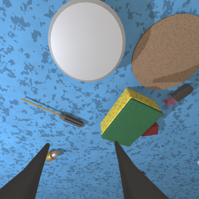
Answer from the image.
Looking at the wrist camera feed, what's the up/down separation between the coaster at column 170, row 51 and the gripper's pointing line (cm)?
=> Up: 6.4 centimetres.
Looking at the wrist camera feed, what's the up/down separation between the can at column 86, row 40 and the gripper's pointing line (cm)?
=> Up: 8.1 centimetres.
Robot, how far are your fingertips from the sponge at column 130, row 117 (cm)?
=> 9.8 centimetres.
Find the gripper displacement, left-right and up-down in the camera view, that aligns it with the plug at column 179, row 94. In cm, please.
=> Right: 14.9 centimetres and up: 0.0 centimetres.
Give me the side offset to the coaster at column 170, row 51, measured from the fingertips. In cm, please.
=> Right: 11.7 centimetres.
